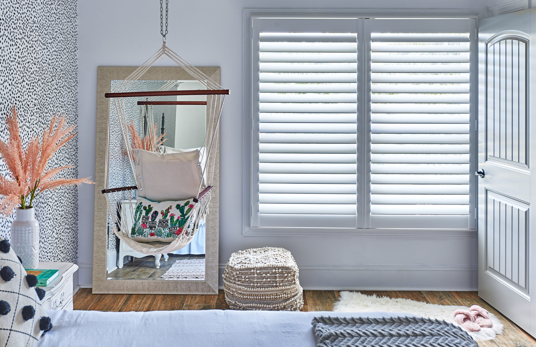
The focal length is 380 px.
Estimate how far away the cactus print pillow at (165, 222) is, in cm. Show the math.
Opposite edges: (133, 215), (189, 215)
Real size parallel to the image plane ≈ 34.8 cm
Apparent size = 189 − 133 = 56 px
Distance from the camera = focal length × real size / apparent size = 380 × 34.8 / 56 = 236.1 cm
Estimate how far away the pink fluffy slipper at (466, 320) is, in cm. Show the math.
Opposite edges: (455, 309), (477, 331)
Real size parallel to the image plane ≈ 19.5 cm
Apparent size = √((477 − 455)² + (331 − 309)²) = 31 px
Distance from the camera = focal length × real size / apparent size = 380 × 19.5 / 31 = 239.0 cm
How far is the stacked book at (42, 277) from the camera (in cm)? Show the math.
Opposite edges: (25, 270), (58, 270)
Real size parallel to the image plane ≈ 15.6 cm
Apparent size = 58 − 25 = 33 px
Distance from the camera = focal length × real size / apparent size = 380 × 15.6 / 33 = 179.6 cm
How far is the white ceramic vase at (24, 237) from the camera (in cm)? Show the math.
Opposite edges: (26, 208), (25, 268)
Real size parallel to the image plane ≈ 29.5 cm
Apparent size = √((26 − 25)² + (268 − 208)²) = 60 px
Distance from the camera = focal length × real size / apparent size = 380 × 29.5 / 60 = 186.8 cm
